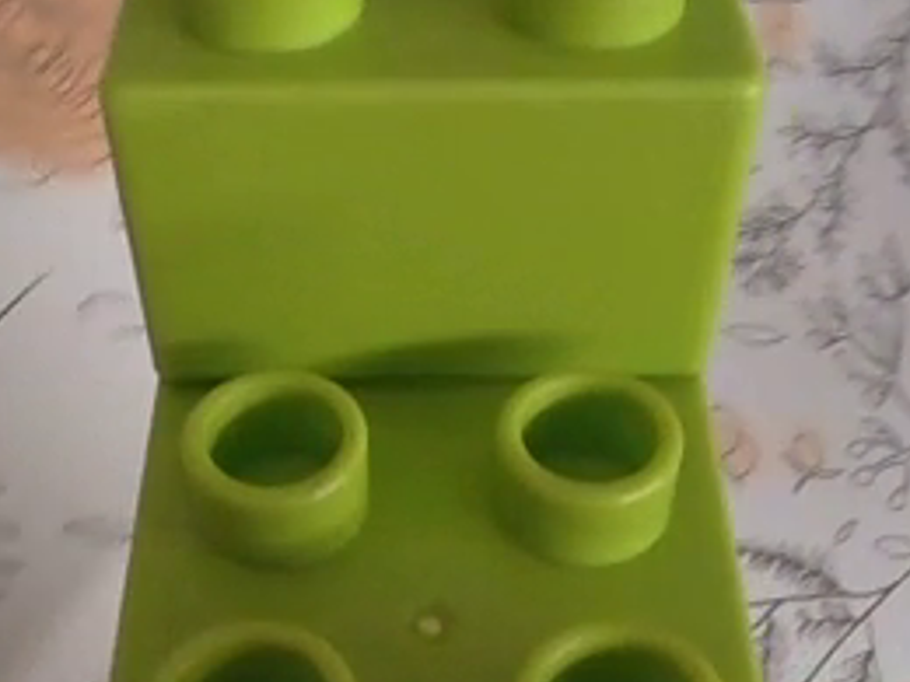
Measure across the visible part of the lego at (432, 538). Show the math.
True size ≈ 3.4 cm
Endpoints: (134, 538), (729, 538)
Size in pixels = 729 - 134 = 595 px
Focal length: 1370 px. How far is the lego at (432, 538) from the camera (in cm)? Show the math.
Depth = focal length * true size / size in pixels = 1370 * 3.4 / 595 = 7.8 cm
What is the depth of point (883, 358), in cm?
25.9
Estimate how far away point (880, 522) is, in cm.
25.0
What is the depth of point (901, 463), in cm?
25.5
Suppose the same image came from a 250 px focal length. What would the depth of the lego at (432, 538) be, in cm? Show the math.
Depth = focal length * true size / size in pixels = 250 * 3.4 / 595 = 1.4 cm
